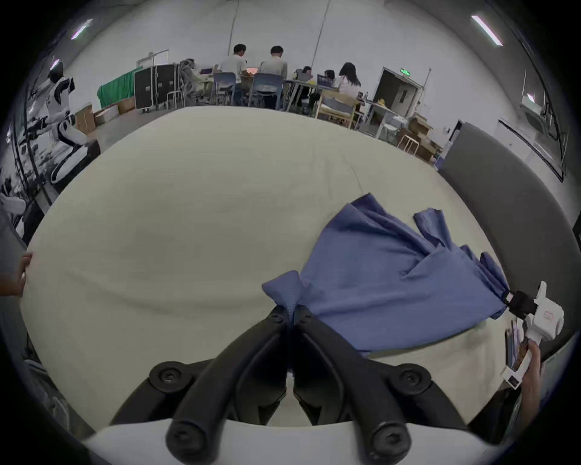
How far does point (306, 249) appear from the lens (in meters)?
0.27

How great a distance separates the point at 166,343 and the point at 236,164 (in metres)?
0.40

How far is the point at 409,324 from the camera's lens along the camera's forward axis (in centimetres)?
16.5

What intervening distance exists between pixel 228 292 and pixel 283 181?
27.3 cm

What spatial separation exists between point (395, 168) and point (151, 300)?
888mm

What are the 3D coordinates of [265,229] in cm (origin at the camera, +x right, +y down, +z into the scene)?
(-4.1, -0.5, 28.2)

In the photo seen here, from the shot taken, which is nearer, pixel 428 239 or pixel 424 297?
pixel 424 297

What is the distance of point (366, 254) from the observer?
23.3 centimetres

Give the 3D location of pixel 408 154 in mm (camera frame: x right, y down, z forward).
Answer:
(864, -580, 986)

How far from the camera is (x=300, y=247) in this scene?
0.27 m

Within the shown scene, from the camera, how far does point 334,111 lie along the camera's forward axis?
207.0 centimetres

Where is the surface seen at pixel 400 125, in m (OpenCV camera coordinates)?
(2.626, -2.585, 3.033)

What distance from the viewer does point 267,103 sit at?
2.58 m

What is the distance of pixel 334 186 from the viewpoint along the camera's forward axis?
414 mm

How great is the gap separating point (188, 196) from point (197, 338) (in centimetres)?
26.0

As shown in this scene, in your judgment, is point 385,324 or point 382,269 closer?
point 385,324

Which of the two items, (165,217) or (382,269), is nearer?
(382,269)

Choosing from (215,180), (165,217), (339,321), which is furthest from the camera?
(215,180)

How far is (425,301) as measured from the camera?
0.18 meters

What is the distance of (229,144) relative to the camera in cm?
47.6

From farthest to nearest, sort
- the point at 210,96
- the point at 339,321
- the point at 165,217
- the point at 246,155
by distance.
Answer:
the point at 210,96 > the point at 246,155 > the point at 165,217 > the point at 339,321

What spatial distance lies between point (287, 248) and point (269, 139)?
0.45 metres

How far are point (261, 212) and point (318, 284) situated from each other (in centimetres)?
17.0
